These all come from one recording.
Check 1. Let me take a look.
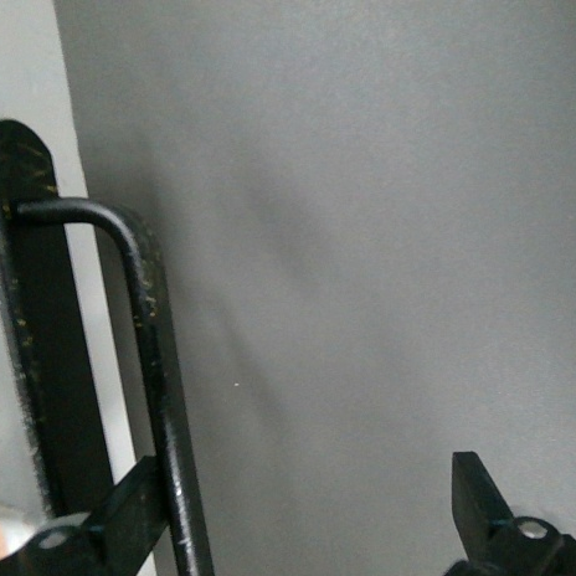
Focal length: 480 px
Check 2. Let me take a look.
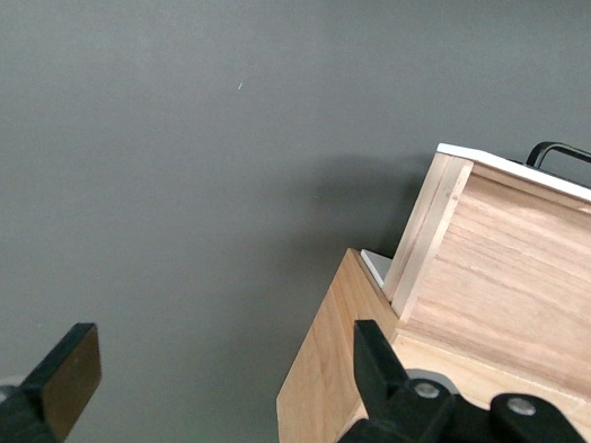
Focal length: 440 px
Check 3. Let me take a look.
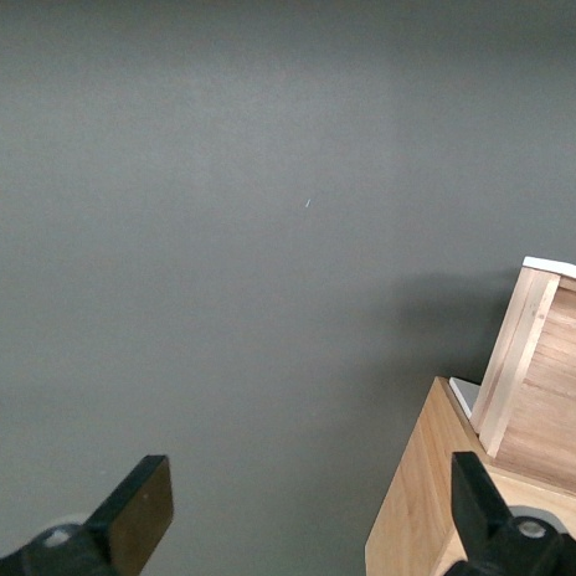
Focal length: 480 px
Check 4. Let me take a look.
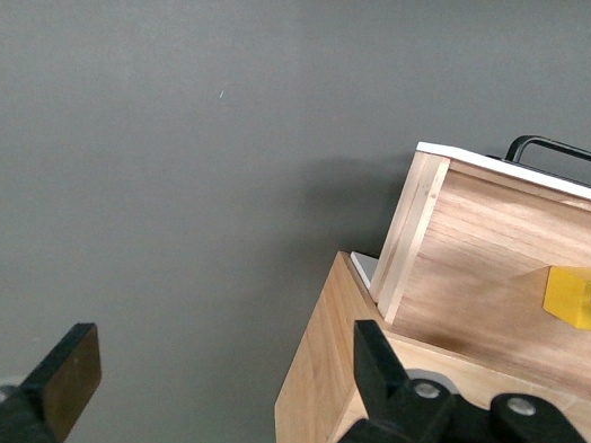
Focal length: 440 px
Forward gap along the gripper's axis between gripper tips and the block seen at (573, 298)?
approx. 0.257 m

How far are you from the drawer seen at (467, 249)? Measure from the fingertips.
approx. 0.371 m

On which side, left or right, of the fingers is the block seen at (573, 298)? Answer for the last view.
right

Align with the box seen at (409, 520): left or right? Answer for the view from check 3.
right

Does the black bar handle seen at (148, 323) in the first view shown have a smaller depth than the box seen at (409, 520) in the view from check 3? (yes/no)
yes

